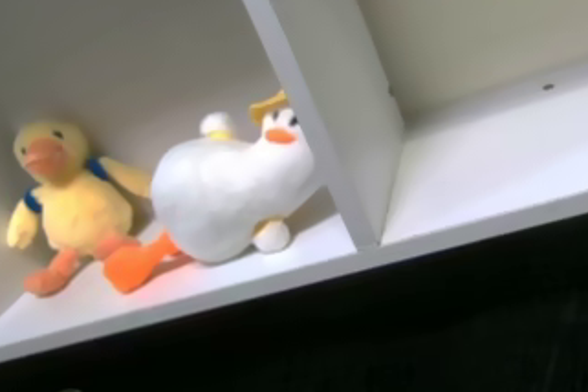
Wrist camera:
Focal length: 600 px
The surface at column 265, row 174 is 5 cm above the shelf.
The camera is 15 cm above the shelf.
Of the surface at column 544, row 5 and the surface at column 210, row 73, the surface at column 544, row 5 is lower.
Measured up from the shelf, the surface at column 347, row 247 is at 0 cm.
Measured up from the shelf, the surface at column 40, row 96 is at 13 cm.
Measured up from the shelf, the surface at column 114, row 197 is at 4 cm.
